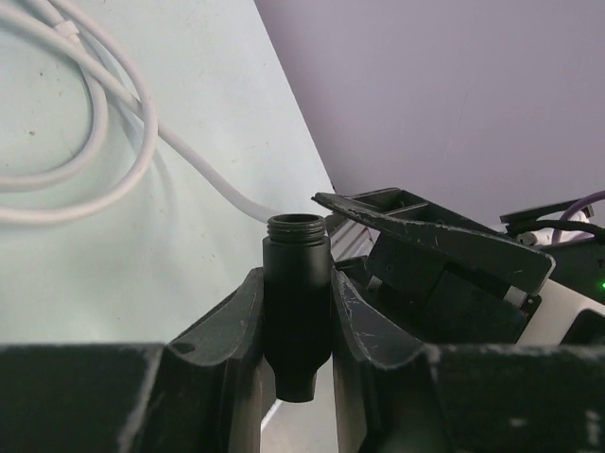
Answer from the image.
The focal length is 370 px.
Camera distance of the surface at x=328, y=343? -> Close to 13.0 centimeters.
Check which of the surface at x=189, y=255 and the surface at x=272, y=191 is farther from the camera. -> Probably the surface at x=272, y=191.
In this picture, how far from the camera is the surface at x=327, y=152? -> Close to 85.4 centimeters.
How far into the scene is the surface at x=182, y=316, counting from the camera? -> The surface at x=182, y=316 sits about 42.6 centimeters away.
Which one's further back, the surface at x=502, y=170 or the surface at x=336, y=287? -> The surface at x=502, y=170 is farther.
So how far is the surface at x=336, y=287 from the surface at x=182, y=316? -> I get 34.8 centimeters.
